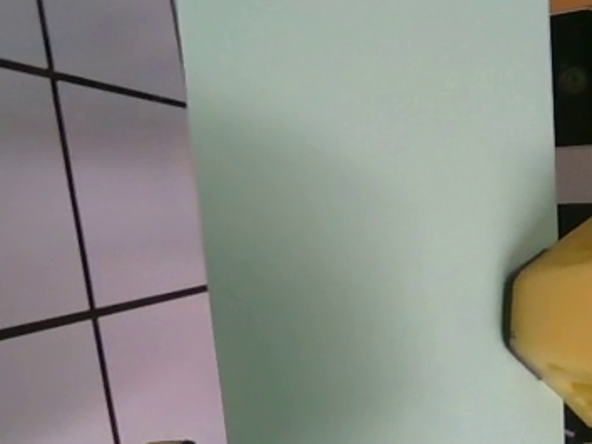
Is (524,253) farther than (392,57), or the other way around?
(524,253)

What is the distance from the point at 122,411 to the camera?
0.286 meters

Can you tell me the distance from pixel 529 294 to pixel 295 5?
7.4 centimetres

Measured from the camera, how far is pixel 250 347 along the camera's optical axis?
104 millimetres

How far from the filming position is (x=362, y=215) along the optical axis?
114 mm

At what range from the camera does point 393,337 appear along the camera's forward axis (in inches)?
4.71

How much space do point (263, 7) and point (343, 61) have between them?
17mm

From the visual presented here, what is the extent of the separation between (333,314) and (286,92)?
0.121 feet

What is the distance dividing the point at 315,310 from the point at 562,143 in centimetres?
12.7

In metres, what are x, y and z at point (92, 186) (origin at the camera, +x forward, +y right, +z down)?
(0.297, -0.086, -0.015)

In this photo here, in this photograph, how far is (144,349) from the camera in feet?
1.006

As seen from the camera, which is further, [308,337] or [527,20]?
[527,20]

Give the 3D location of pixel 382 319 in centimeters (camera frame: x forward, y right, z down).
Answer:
(11.8, 1.6, 1.7)

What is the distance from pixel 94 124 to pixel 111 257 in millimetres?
59

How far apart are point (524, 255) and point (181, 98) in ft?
0.878

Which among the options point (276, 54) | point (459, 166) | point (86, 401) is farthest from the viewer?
point (86, 401)

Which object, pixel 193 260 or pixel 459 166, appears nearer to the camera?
pixel 459 166

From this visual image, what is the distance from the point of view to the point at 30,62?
27.9cm

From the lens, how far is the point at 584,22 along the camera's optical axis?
0.191m

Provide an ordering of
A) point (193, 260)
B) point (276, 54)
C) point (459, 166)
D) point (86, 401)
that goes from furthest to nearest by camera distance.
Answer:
point (193, 260) > point (86, 401) > point (459, 166) > point (276, 54)

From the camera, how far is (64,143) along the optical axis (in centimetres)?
28.8

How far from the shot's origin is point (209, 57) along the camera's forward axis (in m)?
0.097

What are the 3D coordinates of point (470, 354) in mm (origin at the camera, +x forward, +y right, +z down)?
(132, 36, 27)
